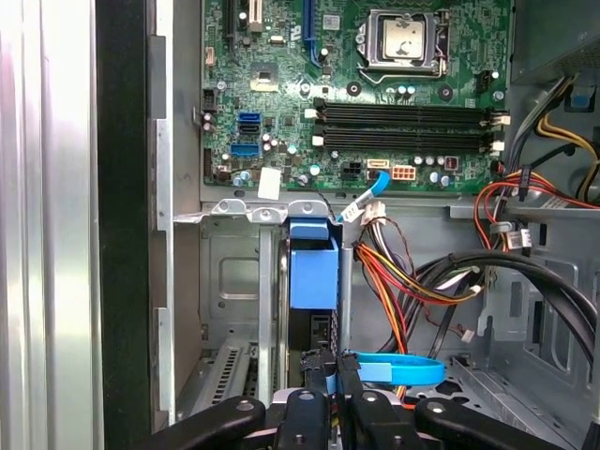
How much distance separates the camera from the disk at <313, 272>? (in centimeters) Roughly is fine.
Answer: 16
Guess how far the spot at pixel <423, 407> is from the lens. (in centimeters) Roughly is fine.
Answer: 11
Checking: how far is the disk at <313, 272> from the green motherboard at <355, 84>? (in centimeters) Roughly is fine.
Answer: 19
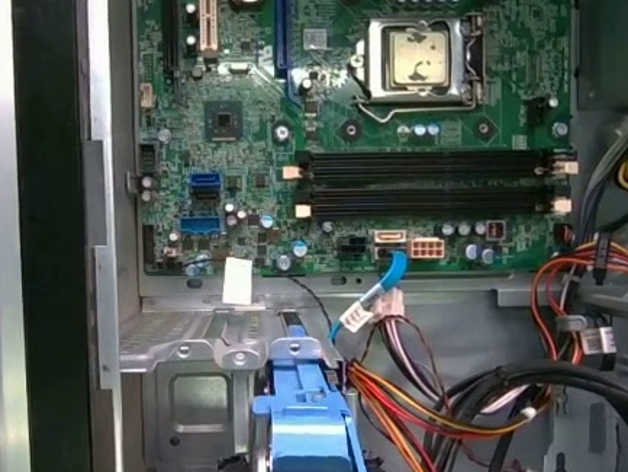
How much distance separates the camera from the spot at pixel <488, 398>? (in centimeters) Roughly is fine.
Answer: 30
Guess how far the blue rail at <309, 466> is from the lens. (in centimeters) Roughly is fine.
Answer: 12
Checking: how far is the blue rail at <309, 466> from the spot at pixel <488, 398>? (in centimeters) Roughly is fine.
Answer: 20
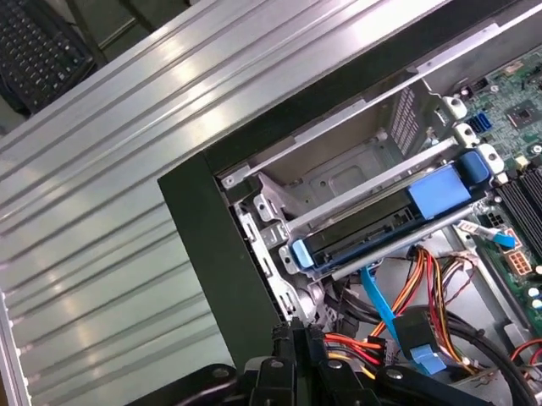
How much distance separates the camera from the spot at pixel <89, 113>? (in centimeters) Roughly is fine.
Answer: 44
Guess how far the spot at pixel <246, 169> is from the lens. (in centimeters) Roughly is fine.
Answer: 20
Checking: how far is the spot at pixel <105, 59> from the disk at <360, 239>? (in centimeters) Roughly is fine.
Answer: 61
